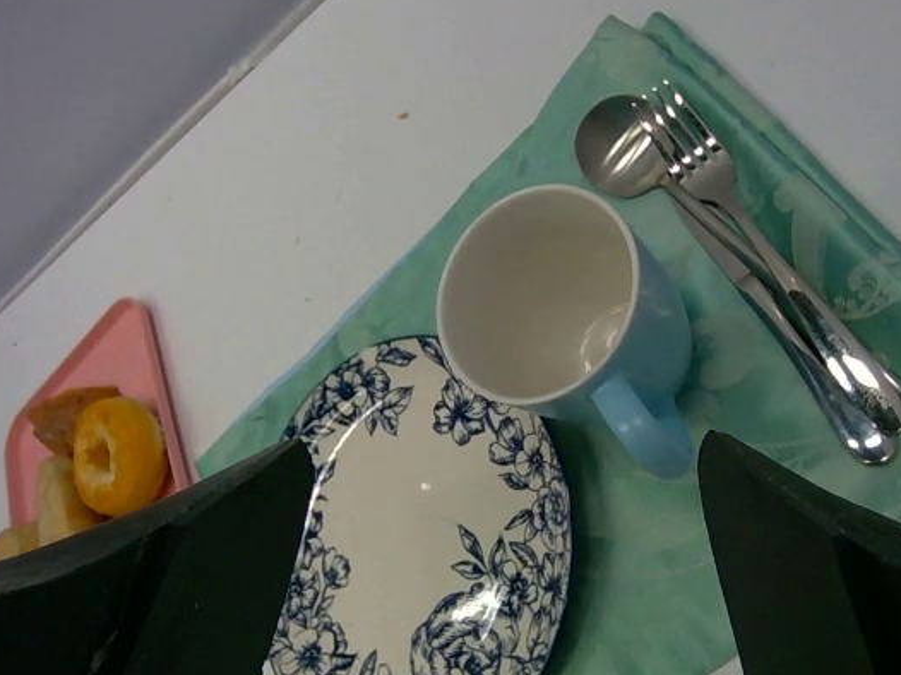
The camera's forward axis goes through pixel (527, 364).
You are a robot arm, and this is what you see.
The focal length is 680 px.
Quick one: the light blue cup relative to the gripper fingertips, in centimetres, axes x right, y up, z forward? 2.0, 4.0, 15.0
